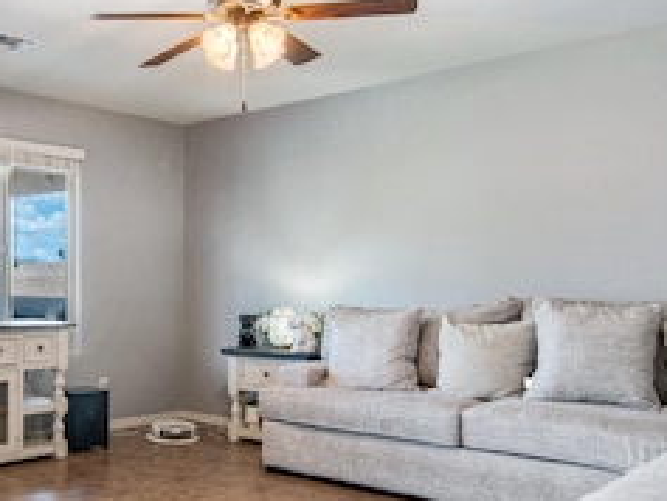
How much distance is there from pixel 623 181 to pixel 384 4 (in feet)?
7.19

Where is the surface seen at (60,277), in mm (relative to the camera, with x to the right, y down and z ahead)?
(-1919, 180, 5329)

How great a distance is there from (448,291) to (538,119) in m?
1.08

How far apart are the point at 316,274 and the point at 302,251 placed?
0.20 meters

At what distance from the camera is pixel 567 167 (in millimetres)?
4923

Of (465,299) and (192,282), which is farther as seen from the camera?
(192,282)

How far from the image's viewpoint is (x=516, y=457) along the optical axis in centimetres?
392

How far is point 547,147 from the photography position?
4972 mm

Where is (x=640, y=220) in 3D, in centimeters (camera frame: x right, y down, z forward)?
(149, -13, 474)

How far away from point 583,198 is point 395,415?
1.63 metres

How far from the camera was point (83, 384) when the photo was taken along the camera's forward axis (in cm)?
536

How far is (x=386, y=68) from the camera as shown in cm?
510

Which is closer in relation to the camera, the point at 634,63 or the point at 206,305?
the point at 634,63

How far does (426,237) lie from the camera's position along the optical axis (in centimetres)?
531

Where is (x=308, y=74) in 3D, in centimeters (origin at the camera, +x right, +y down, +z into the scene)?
(-20, -106, 507)

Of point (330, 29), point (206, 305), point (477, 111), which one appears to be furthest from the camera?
point (206, 305)

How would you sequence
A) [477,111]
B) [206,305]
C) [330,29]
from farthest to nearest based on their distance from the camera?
[206,305] → [477,111] → [330,29]

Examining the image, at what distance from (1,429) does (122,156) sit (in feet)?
7.72

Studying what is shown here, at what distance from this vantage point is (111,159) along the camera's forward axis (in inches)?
224

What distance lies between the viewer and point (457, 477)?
4.01m

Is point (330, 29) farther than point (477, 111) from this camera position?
No

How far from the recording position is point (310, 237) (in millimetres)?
5724

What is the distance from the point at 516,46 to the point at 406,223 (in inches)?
46.5
